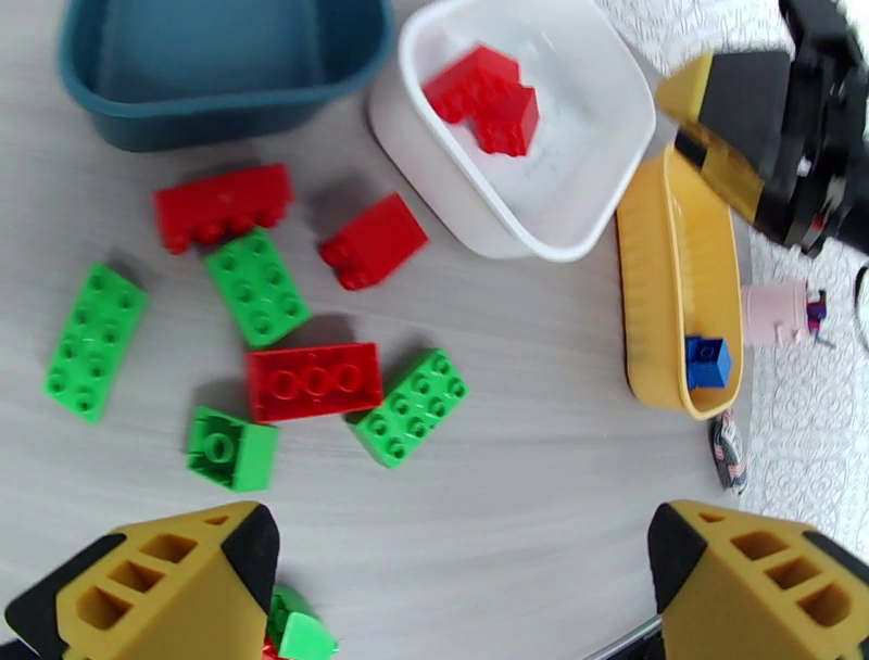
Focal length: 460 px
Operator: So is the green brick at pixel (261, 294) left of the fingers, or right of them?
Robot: Left
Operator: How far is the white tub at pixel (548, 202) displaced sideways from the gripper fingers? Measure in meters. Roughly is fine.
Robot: Right by 0.07m
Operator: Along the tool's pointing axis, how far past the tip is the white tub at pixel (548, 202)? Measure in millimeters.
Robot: 263mm
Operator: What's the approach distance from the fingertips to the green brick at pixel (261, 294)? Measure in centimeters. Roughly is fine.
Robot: 12cm
